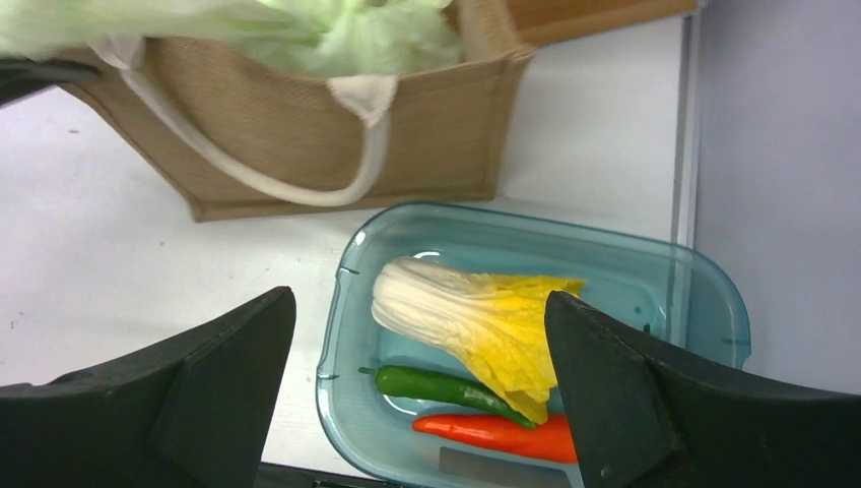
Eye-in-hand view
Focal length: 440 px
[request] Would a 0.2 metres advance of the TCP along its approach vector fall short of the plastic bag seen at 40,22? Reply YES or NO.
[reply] NO.
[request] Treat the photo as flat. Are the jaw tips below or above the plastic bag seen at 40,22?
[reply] Below.
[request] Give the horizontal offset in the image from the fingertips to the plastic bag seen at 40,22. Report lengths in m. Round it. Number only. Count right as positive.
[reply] -0.22
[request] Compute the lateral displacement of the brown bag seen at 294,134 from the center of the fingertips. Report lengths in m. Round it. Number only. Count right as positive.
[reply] -0.10
